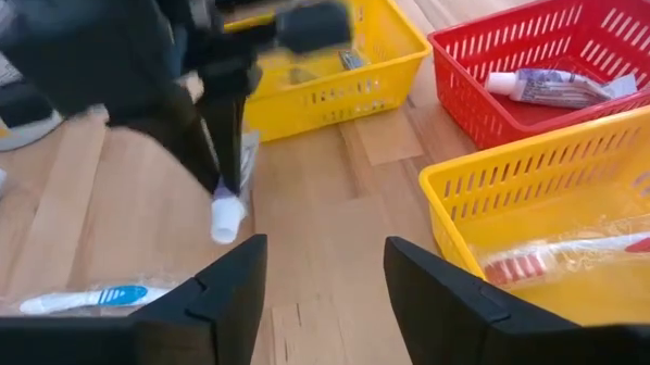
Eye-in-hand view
Lining the jaws up with the wrapped toothbrush at (563, 261) requires a translation of 5 inches to the right and 2 inches down.
